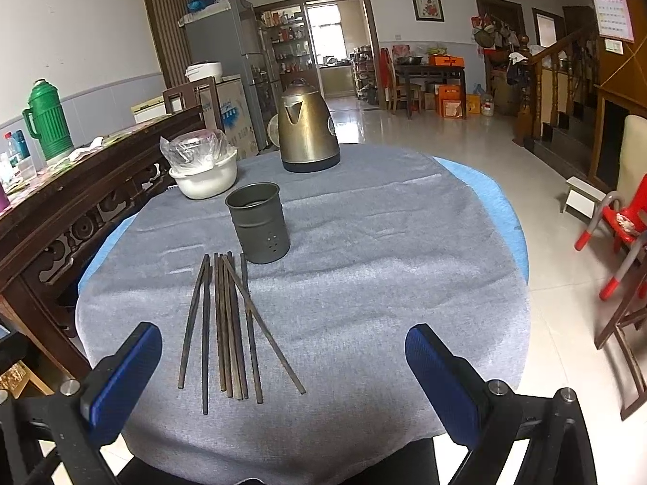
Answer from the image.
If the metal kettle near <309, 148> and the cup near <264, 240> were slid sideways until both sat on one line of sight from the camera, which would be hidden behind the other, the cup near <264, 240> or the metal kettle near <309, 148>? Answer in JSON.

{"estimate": "the metal kettle"}

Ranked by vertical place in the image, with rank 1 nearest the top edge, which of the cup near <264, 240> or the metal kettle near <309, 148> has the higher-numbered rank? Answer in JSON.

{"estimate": "the cup"}

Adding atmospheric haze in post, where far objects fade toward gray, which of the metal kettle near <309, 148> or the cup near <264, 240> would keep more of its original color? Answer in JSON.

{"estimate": "the cup"}

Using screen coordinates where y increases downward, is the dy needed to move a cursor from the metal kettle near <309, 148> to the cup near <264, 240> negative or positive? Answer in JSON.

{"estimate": "positive"}

